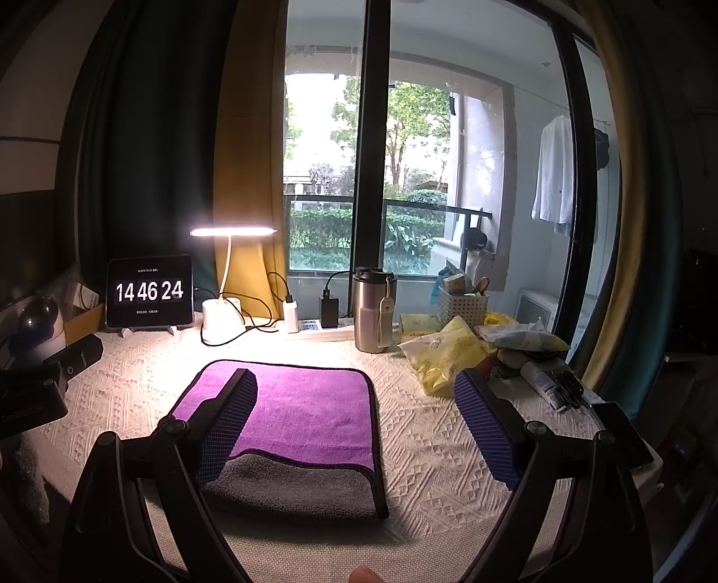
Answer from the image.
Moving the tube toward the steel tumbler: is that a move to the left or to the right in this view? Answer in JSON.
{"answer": "left"}
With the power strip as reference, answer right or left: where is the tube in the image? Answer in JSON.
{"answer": "right"}
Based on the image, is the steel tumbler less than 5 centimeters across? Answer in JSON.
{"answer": false}
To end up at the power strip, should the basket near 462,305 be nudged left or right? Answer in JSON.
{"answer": "left"}
